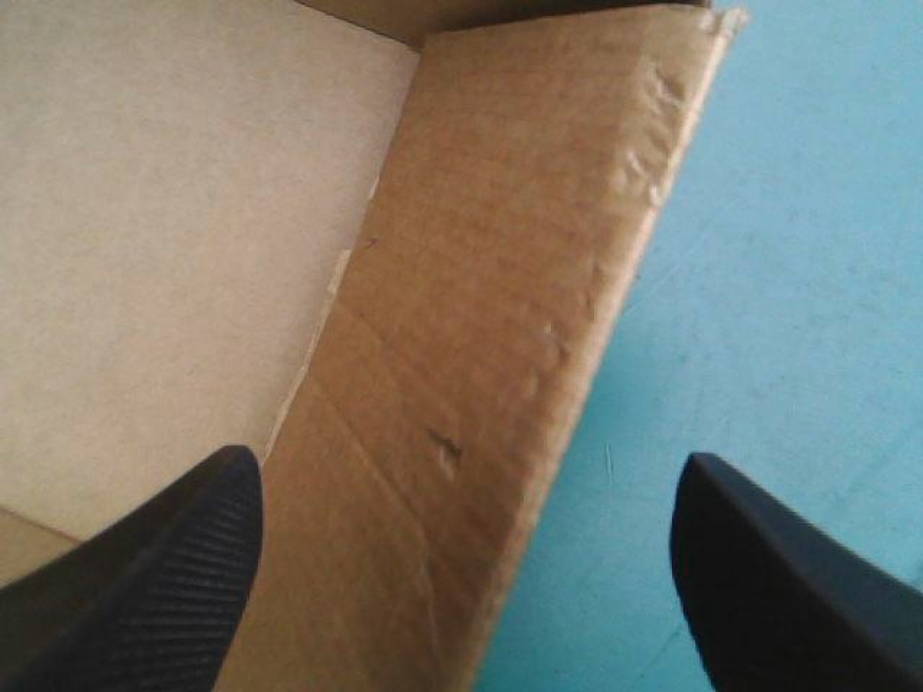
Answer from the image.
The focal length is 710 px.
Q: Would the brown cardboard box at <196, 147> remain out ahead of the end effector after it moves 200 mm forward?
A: no
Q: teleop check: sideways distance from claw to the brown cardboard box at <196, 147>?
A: left 81 mm
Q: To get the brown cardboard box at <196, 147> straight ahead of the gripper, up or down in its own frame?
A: up
